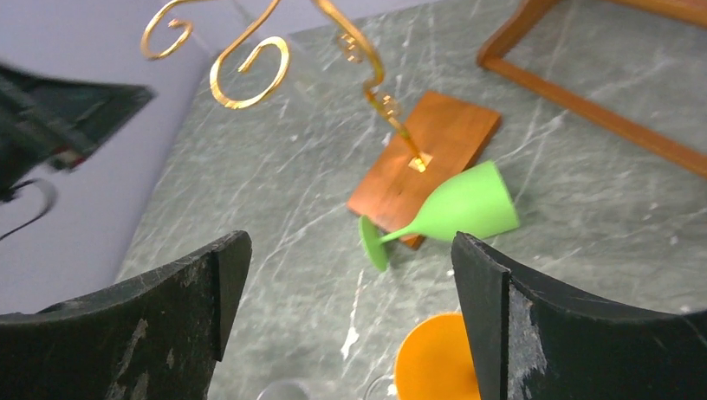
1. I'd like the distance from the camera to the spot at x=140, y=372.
3.2 in
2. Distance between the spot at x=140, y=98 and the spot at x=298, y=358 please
13.8 in
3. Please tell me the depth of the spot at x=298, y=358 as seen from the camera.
19.2 in
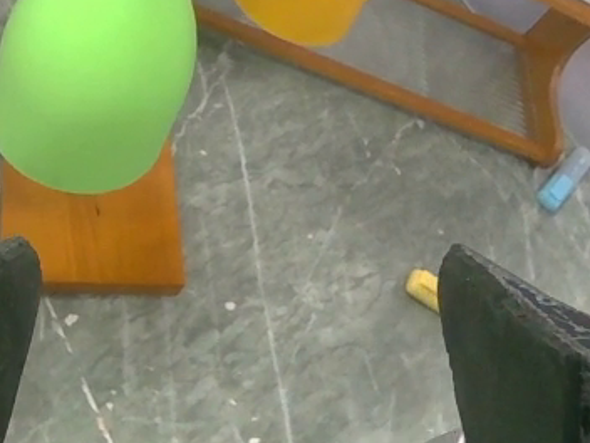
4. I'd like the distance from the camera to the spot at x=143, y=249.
19.3 in
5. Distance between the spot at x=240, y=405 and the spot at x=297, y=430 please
1.7 in
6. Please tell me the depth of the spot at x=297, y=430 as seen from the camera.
19.5 in
